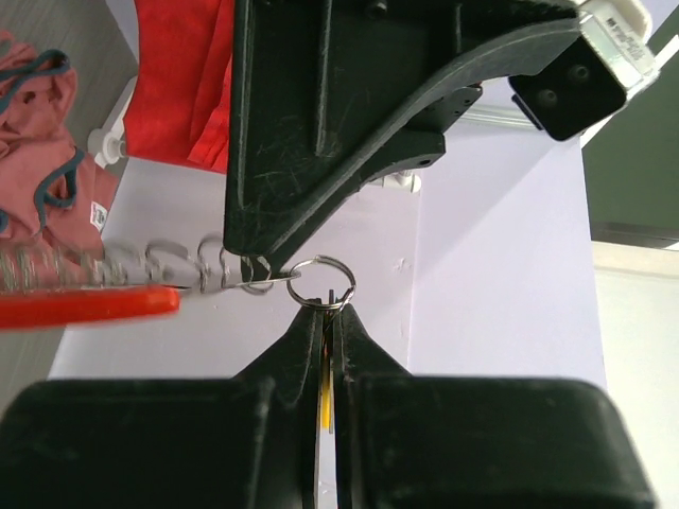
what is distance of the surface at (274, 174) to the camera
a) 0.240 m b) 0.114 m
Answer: b
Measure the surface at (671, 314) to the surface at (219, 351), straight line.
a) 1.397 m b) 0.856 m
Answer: b
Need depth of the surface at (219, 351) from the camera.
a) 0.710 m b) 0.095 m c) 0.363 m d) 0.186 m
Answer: a
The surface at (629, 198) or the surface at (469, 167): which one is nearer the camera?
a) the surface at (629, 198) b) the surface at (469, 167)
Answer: b
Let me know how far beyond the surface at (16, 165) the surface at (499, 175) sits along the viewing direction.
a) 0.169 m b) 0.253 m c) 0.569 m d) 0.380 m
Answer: d
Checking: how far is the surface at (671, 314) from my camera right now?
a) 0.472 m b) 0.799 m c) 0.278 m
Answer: b
